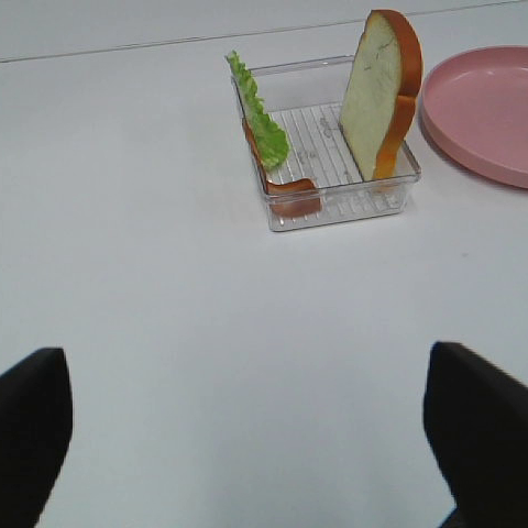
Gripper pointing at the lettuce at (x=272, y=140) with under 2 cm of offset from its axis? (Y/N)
N
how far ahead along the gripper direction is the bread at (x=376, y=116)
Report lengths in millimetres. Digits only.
377
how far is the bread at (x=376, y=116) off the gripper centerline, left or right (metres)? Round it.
0.12 right
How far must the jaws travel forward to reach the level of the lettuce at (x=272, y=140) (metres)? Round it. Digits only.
0.43
